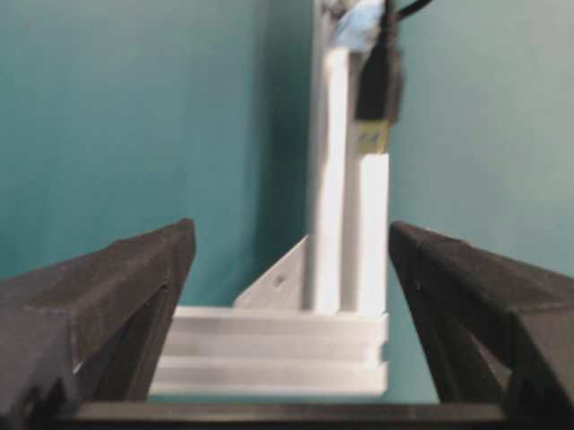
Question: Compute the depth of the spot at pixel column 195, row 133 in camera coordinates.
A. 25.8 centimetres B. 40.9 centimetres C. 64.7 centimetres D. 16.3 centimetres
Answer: A

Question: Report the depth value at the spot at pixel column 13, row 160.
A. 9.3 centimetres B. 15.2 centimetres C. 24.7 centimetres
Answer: C

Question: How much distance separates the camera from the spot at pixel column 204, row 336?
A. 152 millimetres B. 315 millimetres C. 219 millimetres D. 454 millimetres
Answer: C

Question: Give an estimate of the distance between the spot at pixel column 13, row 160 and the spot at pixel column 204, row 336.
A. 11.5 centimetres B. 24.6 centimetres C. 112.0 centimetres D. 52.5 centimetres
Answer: A

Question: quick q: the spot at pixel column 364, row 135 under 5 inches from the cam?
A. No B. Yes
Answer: A

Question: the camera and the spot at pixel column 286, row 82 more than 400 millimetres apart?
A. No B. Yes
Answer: A

